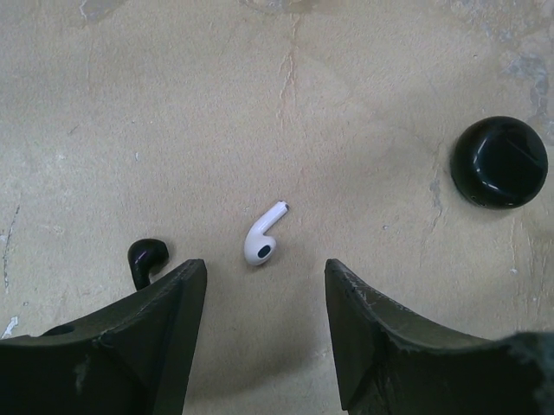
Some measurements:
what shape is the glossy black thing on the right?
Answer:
It's rounded, like a squat dome or ball.
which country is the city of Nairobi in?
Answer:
Nairobi is in Kenya.
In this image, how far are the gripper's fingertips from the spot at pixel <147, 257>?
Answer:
0.049 m
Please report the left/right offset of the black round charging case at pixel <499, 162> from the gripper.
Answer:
0.119 m right
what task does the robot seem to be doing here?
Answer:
It looks like it's about to pick up the white earbud.
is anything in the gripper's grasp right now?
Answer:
No, the fingers are open with nothing between their tips.
